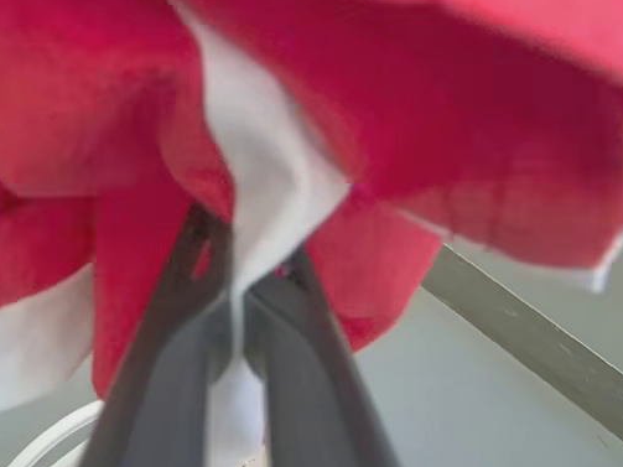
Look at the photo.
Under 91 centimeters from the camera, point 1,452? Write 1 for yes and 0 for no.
1

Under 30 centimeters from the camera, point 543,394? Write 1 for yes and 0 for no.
0

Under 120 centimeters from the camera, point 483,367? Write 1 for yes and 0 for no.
1

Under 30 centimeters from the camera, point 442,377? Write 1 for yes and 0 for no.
0

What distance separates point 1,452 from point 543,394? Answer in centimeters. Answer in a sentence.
Point 1,452 and point 543,394 sit about 53.8 centimeters from each other.

